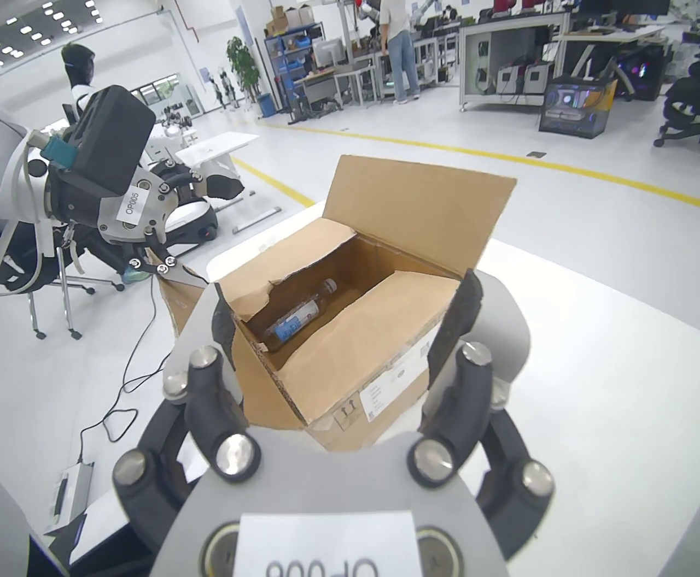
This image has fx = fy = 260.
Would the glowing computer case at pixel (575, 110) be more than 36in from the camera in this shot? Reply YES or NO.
YES
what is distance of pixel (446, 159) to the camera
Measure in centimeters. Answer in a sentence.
In this image, the depth of pixel (446, 159) is roughly 236.2cm.
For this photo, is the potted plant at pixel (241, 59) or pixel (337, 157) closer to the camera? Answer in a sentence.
The potted plant at pixel (241, 59) and pixel (337, 157) differ in depth, and the closer of them is pixel (337, 157).
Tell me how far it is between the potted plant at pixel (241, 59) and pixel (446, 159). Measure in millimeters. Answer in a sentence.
The 3D distance between the potted plant at pixel (241, 59) and pixel (446, 159) comes to 5436mm.
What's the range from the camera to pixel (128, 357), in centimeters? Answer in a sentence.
The camera is separated from pixel (128, 357) by 146.1cm.
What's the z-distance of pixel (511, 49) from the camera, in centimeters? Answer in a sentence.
Looking through the camera, pixel (511, 49) is about 271.8cm away.
